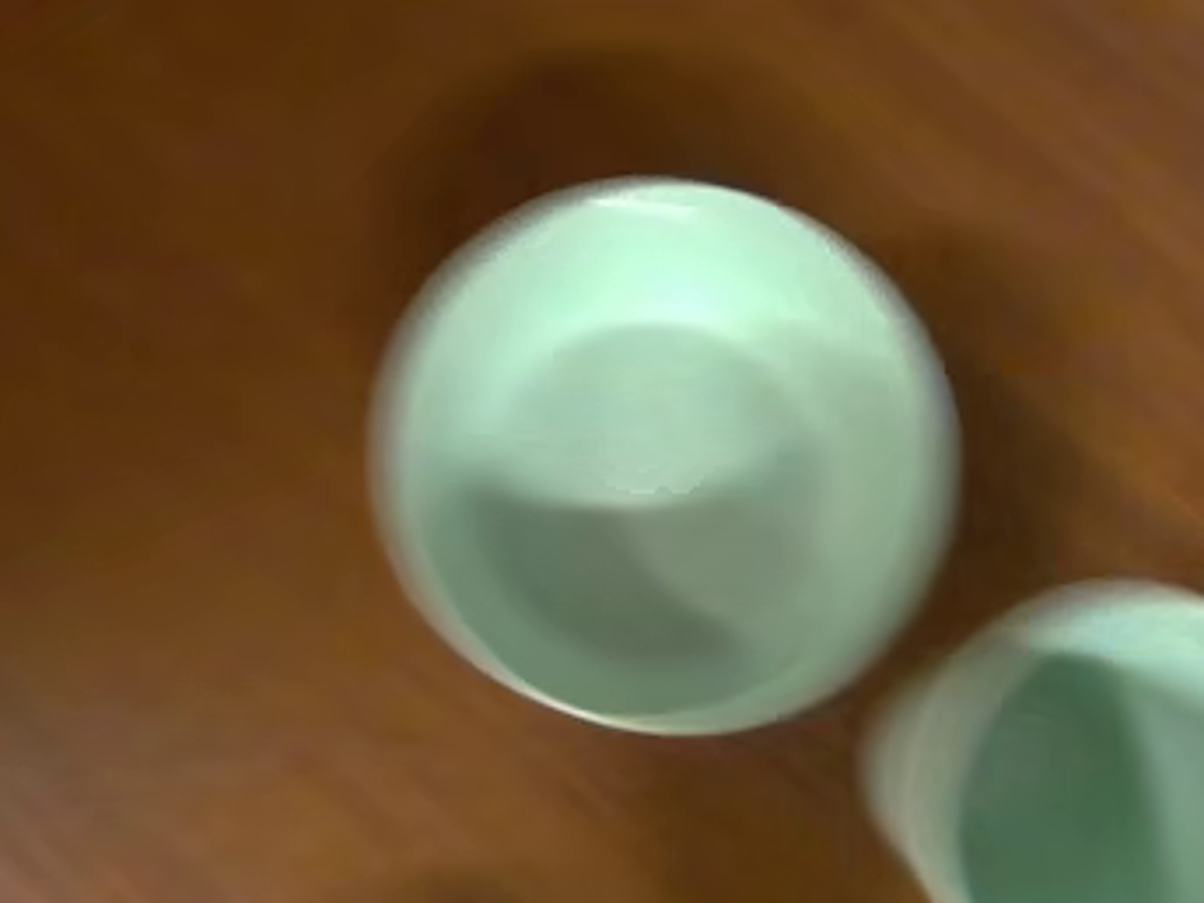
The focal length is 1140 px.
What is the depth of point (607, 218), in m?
0.260
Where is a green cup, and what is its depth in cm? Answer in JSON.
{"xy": [1118, 771], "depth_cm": 28.4}
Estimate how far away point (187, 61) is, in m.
0.306
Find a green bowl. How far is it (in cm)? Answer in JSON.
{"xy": [666, 425], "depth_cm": 29.3}
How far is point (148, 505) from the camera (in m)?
0.297
